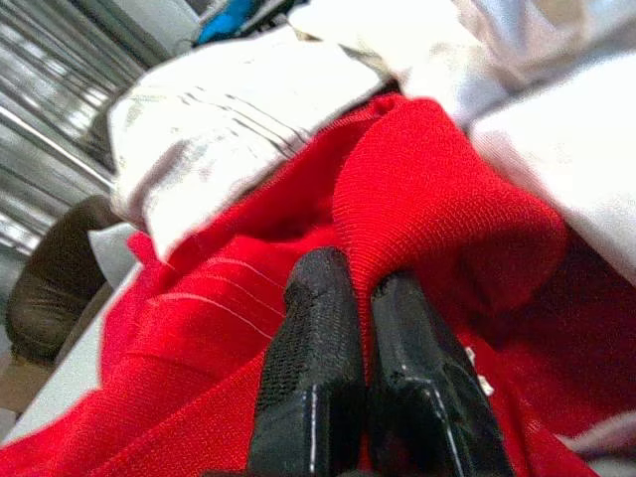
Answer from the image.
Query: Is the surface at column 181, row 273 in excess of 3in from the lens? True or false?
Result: True.
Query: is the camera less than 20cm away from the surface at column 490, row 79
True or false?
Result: True.
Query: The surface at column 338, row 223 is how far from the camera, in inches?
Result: Estimated at 3.7in.
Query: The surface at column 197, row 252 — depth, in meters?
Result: 0.175m or so.
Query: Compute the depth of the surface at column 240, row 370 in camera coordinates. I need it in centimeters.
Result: 10.4cm, roughly.
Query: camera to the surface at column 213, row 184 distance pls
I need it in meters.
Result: Roughly 0.185m from the viewpoint.
